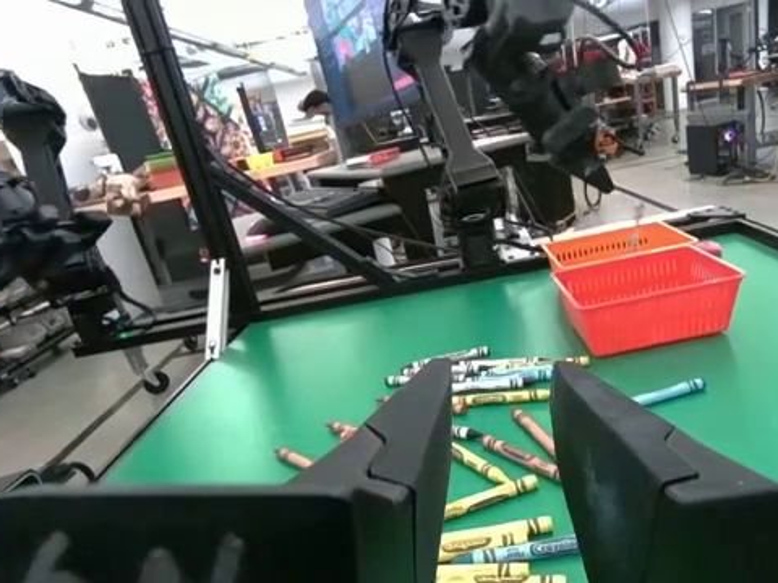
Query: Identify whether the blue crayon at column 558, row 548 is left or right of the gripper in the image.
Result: Right.
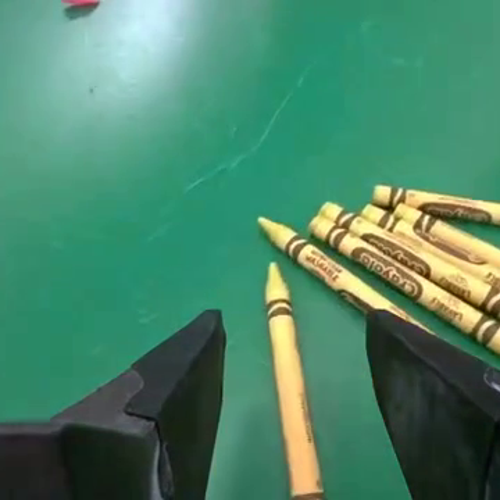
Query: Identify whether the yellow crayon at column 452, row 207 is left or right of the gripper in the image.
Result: Right.
